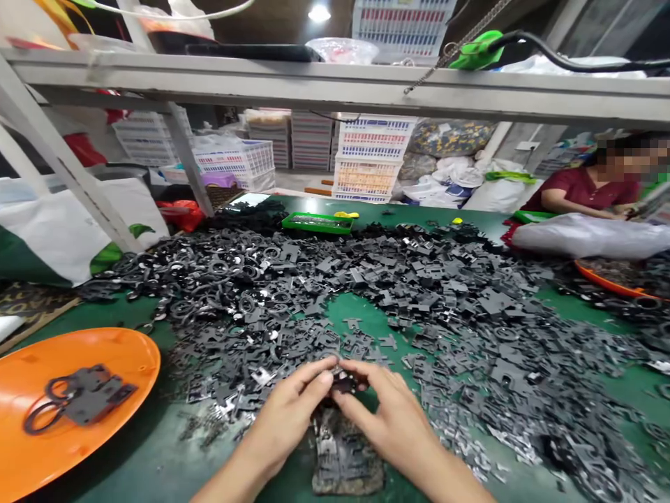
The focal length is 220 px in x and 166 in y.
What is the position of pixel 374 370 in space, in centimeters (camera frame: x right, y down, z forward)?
(4.3, 17.6, 25.6)

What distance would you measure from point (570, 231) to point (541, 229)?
6.0 centimetres

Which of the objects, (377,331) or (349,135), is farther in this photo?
(349,135)

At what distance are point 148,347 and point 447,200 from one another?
2.666 m

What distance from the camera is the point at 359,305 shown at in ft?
1.659

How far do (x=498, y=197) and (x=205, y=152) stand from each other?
3.023 metres

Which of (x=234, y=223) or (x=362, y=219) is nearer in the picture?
(x=234, y=223)

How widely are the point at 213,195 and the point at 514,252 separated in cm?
127.4

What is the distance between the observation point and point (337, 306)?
1.630 feet

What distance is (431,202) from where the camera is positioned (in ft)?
7.600

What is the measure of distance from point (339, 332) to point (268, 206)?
78.7 centimetres

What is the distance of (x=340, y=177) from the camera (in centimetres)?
213.5

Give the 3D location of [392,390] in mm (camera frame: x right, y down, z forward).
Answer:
(61, 194, 245)

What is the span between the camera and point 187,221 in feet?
2.446

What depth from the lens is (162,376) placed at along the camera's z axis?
0.339 meters

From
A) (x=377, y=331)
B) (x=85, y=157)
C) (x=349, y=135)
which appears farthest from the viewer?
(x=349, y=135)

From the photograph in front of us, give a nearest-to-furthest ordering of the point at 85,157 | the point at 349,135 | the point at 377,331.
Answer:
the point at 377,331 → the point at 85,157 → the point at 349,135

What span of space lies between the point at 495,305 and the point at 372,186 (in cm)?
190.0

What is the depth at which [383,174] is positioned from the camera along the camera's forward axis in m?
2.029

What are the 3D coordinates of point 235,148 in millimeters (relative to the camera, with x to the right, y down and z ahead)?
(-1093, -1504, 2327)

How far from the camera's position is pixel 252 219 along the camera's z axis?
0.792 m

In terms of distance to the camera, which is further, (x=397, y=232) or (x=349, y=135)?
(x=349, y=135)

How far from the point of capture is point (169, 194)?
120.4cm
